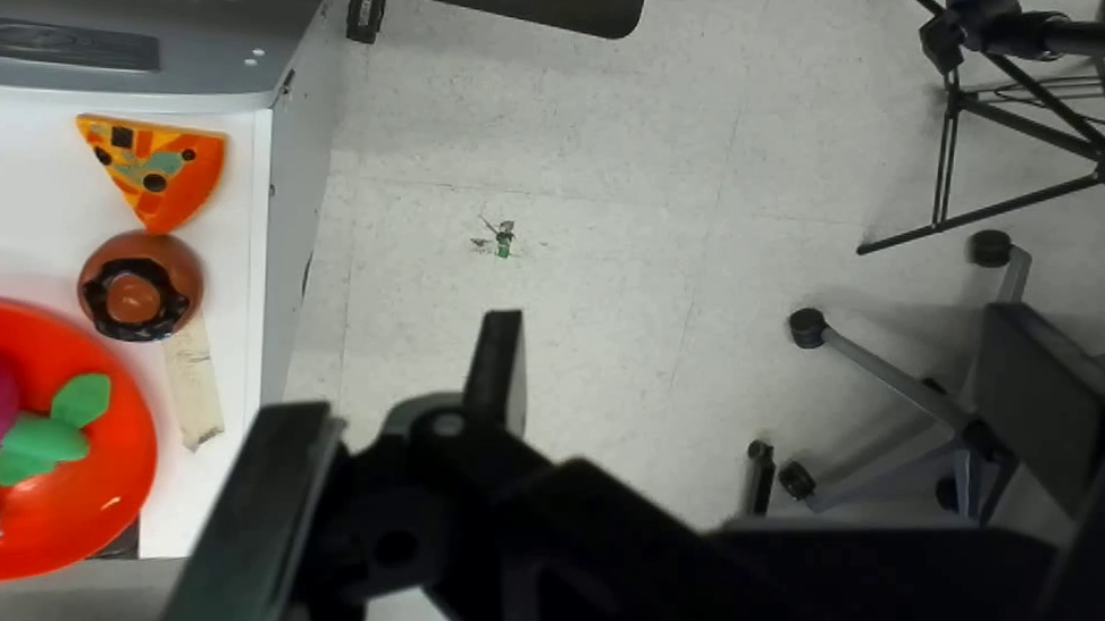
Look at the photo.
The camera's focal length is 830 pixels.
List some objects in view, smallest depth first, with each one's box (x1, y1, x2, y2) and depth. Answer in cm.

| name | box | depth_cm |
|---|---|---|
| toy pizza slice | [77, 115, 226, 234] | 42.1 |
| brown toy donut | [77, 232, 203, 342] | 43.0 |
| office chair | [777, 230, 1032, 526] | 146.1 |

